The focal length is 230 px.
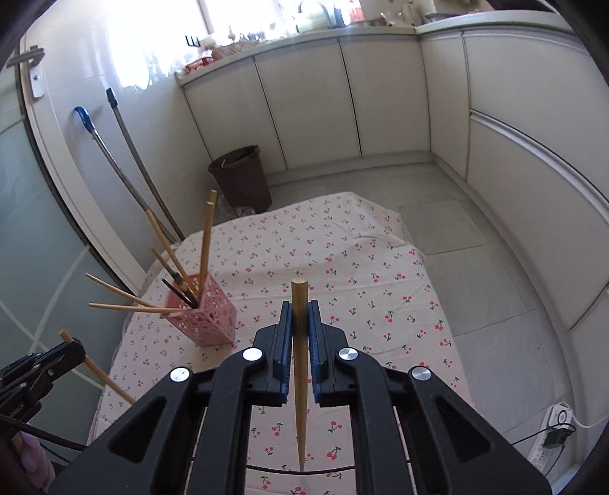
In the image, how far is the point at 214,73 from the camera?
2.771ft

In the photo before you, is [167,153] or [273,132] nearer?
[167,153]

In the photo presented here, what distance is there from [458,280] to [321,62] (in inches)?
41.32

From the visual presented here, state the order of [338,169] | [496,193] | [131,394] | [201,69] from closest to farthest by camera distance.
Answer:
[131,394] → [496,193] → [201,69] → [338,169]

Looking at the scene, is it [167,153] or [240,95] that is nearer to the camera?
[167,153]

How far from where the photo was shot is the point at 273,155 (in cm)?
116.5

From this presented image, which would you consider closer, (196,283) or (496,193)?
(196,283)

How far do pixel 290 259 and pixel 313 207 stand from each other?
0.568 ft

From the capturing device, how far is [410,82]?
0.825m

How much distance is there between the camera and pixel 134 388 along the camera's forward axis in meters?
0.293

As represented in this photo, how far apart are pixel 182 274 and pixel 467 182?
105.0 cm

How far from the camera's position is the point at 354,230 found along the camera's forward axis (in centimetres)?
45.4

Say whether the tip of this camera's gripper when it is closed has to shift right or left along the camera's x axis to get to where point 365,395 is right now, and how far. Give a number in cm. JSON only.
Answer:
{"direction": "right", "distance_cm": 1.8}

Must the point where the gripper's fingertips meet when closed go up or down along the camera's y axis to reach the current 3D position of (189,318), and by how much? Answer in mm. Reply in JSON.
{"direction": "down", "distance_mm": 52}

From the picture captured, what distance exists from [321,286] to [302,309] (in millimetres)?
278

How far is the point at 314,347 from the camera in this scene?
8.2 centimetres

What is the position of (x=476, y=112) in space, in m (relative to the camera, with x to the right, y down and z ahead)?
(0.623, -0.494, 0.540)

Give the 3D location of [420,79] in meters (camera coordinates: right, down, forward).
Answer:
(0.588, -0.846, 0.801)

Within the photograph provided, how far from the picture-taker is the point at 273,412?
0.807 feet

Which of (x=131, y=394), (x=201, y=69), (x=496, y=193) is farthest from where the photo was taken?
(x=201, y=69)

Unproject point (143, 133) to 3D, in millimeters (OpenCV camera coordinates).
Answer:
(-601, -452, 666)

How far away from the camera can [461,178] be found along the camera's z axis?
2.752 feet

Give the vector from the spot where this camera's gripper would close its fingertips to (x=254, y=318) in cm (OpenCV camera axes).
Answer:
(-7.5, 7.1, 23.9)

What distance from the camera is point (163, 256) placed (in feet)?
1.974

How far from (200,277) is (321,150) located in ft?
3.424

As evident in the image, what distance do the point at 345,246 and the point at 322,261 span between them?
0.052 meters

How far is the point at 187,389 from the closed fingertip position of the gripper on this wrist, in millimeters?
81
